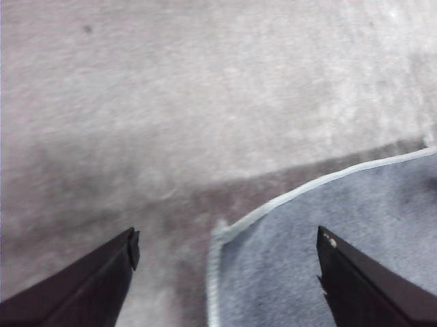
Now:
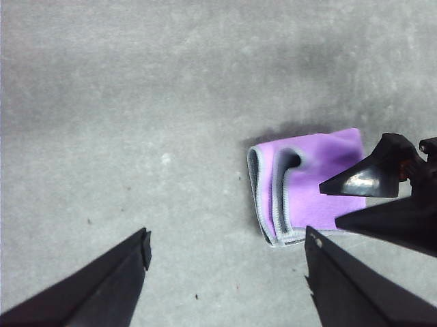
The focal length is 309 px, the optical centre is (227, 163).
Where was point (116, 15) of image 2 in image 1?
out of view
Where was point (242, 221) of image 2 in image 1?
out of view
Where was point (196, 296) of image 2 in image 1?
out of view
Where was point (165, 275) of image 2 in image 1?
out of view
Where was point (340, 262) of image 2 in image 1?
on the gripper
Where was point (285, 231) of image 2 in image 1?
out of view
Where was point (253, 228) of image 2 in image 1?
out of view
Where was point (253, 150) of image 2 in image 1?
out of view
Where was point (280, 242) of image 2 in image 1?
out of view
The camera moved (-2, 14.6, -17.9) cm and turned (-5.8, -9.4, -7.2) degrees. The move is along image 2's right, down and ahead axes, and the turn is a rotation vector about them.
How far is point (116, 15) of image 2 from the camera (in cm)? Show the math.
Same point in image 1: out of view, so can't triangulate
Estimated depth ≈ 28.5 cm
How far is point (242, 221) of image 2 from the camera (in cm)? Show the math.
Same point in image 1: out of view, so can't triangulate
Estimated depth ≈ 32.6 cm
